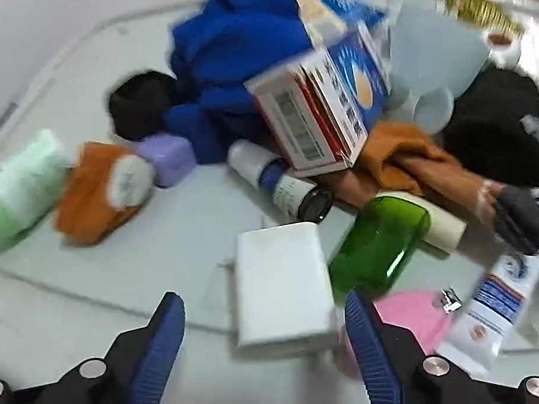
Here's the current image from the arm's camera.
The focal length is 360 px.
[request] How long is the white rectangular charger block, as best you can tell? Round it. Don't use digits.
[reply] Two inches
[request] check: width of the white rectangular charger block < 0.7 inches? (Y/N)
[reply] N
